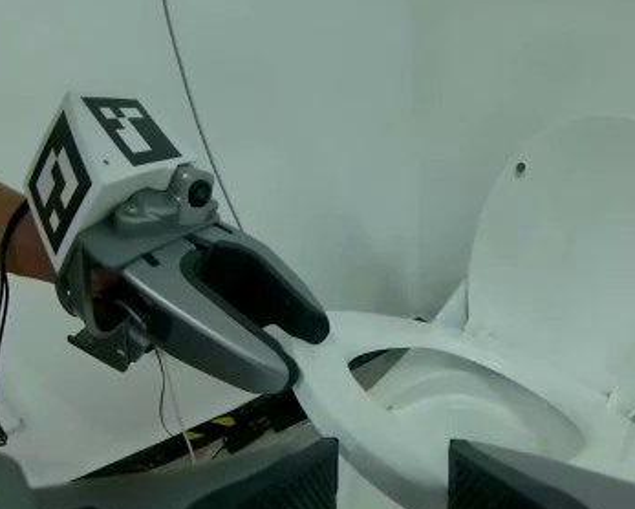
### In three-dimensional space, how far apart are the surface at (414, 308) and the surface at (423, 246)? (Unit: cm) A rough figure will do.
31

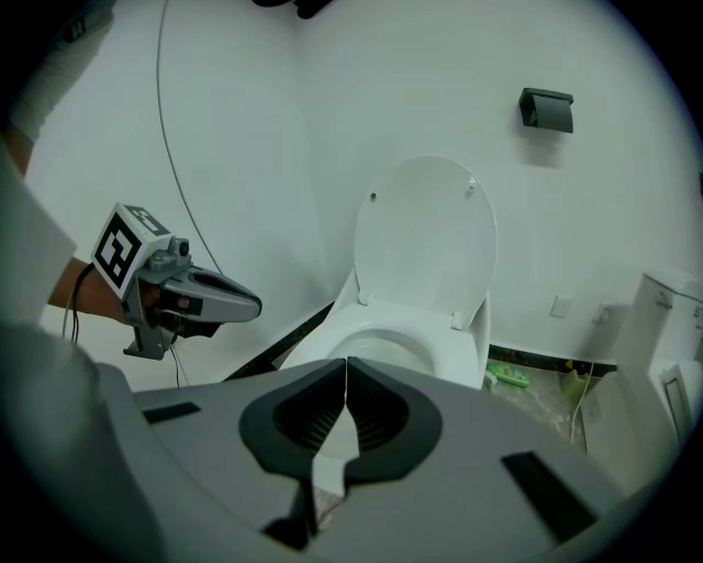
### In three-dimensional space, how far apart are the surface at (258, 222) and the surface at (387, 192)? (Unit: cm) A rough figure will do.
63

